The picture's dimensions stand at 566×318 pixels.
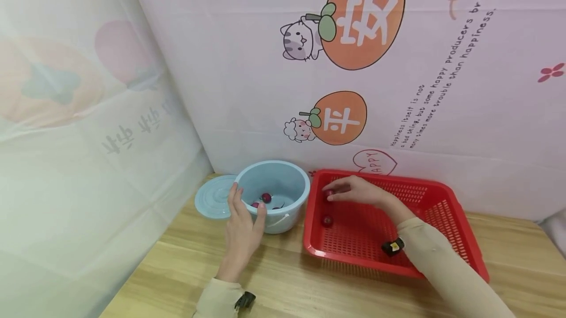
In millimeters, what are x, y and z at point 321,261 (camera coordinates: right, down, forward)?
(109, 288, 526)

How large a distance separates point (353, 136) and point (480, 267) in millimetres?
375

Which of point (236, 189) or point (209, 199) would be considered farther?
point (209, 199)

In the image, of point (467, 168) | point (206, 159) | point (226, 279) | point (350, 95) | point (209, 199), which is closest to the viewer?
point (226, 279)

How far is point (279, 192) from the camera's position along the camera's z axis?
675 millimetres

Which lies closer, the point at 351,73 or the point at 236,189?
the point at 351,73

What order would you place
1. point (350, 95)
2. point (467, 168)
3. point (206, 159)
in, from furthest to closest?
point (206, 159)
point (467, 168)
point (350, 95)

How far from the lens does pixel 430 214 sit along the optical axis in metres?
0.562

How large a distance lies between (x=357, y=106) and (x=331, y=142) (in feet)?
0.411

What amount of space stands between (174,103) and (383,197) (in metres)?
0.588

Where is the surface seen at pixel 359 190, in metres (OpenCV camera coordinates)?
(0.187, 0.083, 0.481)

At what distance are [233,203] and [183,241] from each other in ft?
0.778

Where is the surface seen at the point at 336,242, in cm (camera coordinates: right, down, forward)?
(15.3, 24.5, 55.0)

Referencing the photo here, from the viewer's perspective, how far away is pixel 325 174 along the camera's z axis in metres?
0.615

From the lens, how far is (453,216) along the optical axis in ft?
1.601

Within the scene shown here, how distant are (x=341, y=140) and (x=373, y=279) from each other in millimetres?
373

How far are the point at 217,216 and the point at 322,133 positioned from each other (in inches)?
16.04

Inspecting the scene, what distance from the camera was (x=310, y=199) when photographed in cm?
53.3

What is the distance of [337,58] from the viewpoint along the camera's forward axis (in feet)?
1.304

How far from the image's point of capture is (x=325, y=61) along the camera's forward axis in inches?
15.99

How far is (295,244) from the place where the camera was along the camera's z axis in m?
0.566

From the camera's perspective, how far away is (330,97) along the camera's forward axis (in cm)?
46.0

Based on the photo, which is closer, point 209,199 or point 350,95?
point 350,95
